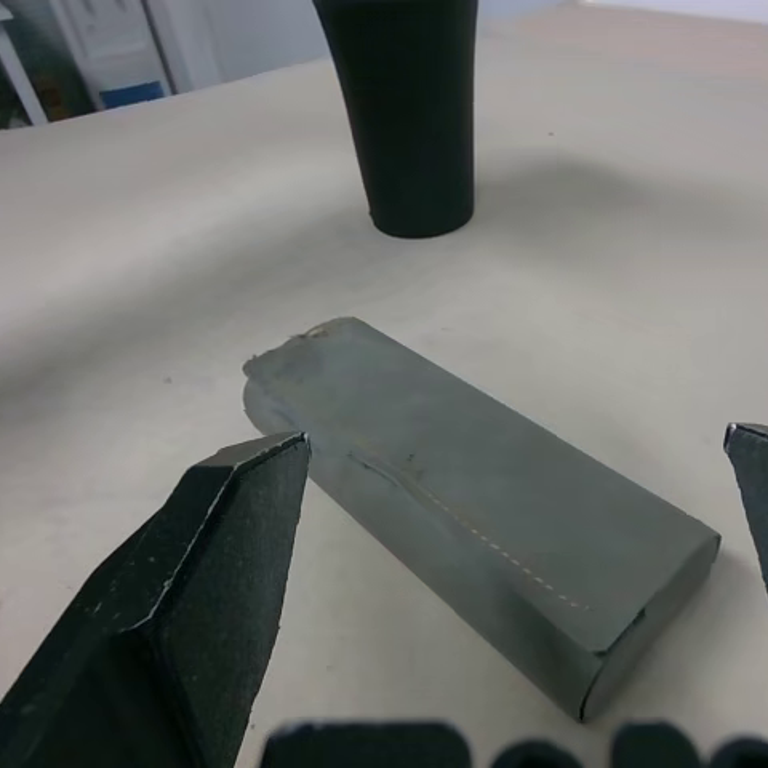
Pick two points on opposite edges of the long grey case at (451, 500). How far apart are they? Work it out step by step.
Physical size ≈ 5.3 cm
Opposite edges: (403, 561), (519, 415)
Size in the image = √((519 − 403)² + (561 − 415)²) = 186 px
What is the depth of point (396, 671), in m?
0.160
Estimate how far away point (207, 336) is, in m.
0.280
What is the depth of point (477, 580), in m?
0.154
